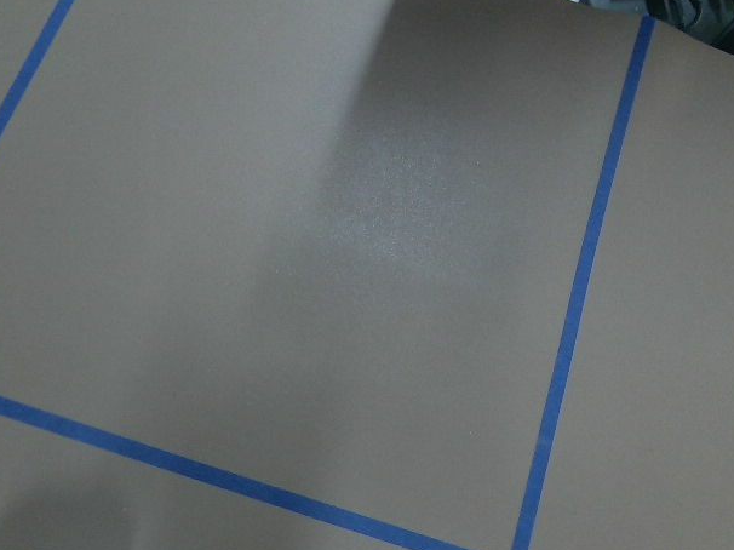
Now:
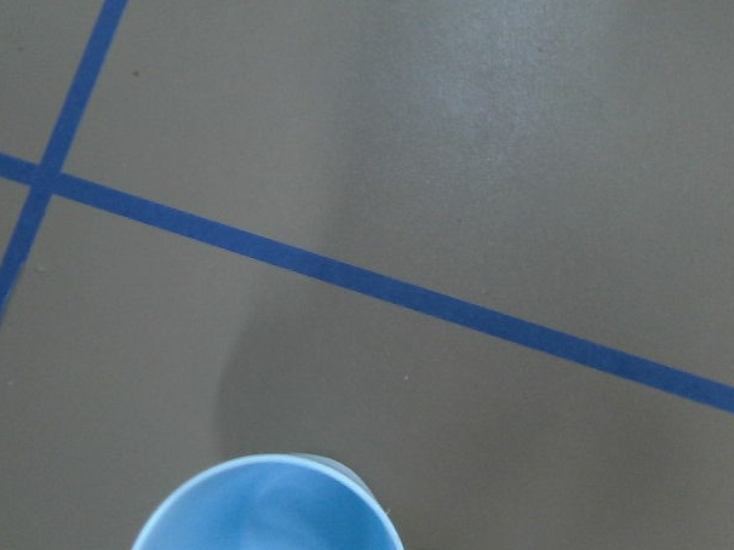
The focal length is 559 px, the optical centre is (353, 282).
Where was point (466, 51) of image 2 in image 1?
[159, 261]
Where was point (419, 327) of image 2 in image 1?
[108, 464]
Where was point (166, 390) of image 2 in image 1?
out of view
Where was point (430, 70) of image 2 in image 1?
[131, 274]
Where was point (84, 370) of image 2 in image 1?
out of view
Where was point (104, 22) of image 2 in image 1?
out of view
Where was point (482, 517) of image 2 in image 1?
out of view
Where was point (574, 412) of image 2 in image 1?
[215, 524]
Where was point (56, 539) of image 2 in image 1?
out of view
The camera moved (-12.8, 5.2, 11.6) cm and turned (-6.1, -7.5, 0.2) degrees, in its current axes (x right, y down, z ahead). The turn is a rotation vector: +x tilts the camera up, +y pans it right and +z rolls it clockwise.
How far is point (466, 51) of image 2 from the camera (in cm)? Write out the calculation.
Match in image 1: (159, 261)
Lens distortion: small
Corrected for the turn = (159, 261) rotated by (6.1, 7.5, -0.2) degrees = (236, 203)
Shift in x = 236 - 466 = -230 px
Pixels from centre = 236 - 353 = -117 px
Depth = (focal length * move right - pixels from centre * move ahead) / shift = (559 * (-12.8) - (-117) * 11.6) / (-230) = (-7155.2 - (-1357.2)) / (-230) = -5798 / (-230) = 25.2 cm
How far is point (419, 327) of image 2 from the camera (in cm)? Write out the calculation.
Match in image 1: (108, 464)
Lens distortion: small
Corrected for the turn = (108, 464) rotated by (6.1, 7.5, -0.2) degrees = (197, 394)
Shift in x = 197 - 419 = -222 px
Pixels from centre = 197 - 353 = -156 px
Depth = (focal length * move right - pixels from centre * move ahead) / shift = (559 * (-12.8) - (-156) * 11.6) / (-222) = (-7155.2 - (-1809.6)) / (-222) = -5345.6 / (-222) = 24.1 cm
